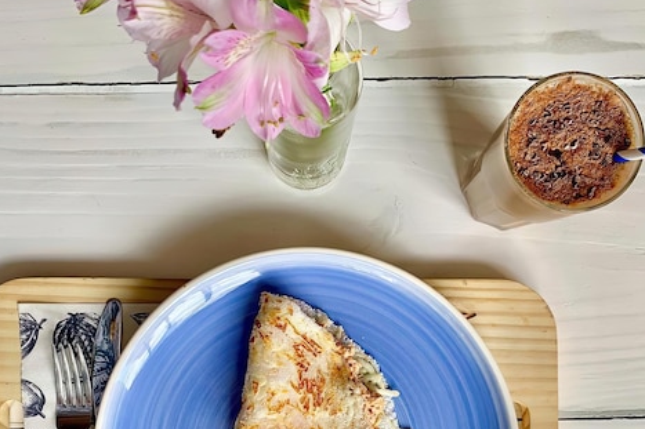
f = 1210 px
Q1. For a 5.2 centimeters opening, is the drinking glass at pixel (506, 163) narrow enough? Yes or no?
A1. No

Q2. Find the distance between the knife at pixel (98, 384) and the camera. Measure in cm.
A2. 83.7 centimeters

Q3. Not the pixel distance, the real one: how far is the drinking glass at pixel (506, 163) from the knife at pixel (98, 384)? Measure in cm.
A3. 31.4 centimeters

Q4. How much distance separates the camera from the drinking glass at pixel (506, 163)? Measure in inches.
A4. 31.0 inches

